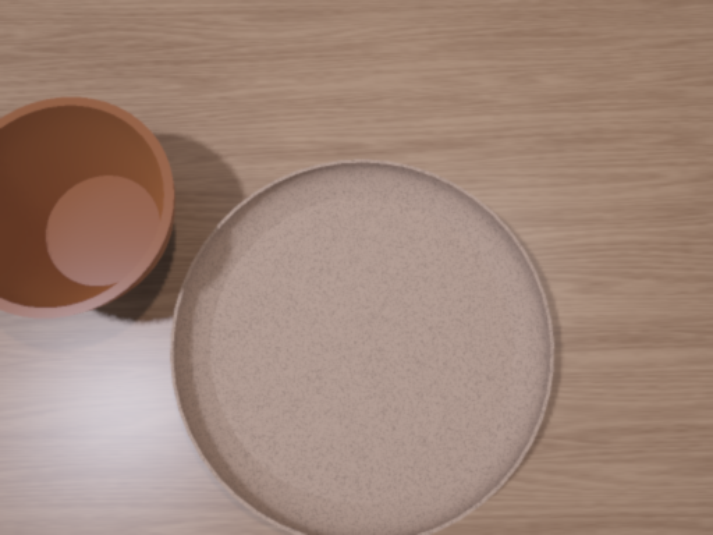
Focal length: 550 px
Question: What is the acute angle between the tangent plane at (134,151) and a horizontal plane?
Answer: 68 deg

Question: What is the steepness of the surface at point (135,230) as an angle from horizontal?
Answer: 0 deg

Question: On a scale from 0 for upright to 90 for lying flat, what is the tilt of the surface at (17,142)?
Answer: 19 deg

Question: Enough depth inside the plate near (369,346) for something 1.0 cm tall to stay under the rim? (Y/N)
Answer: Y

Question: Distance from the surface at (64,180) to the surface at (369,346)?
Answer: 18.6 cm

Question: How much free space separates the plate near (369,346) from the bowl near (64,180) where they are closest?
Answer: 1.4 cm

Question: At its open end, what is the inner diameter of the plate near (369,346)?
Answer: 18.3 cm

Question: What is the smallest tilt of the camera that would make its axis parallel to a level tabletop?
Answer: 78 deg

